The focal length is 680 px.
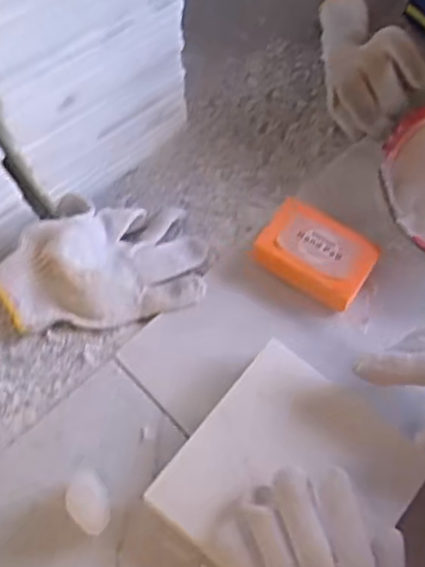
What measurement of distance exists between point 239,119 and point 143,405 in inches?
11.56

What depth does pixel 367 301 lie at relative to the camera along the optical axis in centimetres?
57.6

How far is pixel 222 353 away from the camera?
55.1cm

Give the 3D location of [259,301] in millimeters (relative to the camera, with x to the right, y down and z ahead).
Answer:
(41, 16, 569)

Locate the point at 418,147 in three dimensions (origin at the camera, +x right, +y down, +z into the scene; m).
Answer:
(0.180, -0.117, 0.586)

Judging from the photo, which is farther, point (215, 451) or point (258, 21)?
point (258, 21)

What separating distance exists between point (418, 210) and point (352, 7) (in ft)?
0.706

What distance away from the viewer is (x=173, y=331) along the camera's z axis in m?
0.561

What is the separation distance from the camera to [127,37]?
50.3 cm

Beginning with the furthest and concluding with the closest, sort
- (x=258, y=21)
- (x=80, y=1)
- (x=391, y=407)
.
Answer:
(x=258, y=21), (x=391, y=407), (x=80, y=1)

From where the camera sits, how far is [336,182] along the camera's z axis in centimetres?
61.7

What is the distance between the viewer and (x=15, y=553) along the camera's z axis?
0.496m

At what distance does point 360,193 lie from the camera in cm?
60.6

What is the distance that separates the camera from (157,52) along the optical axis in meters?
0.538

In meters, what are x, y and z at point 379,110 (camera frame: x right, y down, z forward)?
(0.155, -0.159, 0.628)

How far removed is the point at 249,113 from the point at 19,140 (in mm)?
241

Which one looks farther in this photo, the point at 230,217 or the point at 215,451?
the point at 230,217

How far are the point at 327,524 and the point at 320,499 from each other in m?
0.017

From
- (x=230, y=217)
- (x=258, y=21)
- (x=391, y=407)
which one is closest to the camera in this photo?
(x=391, y=407)

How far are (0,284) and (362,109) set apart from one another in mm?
358

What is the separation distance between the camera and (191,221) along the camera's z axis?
2.022ft

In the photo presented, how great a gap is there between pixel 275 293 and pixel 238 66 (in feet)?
0.804
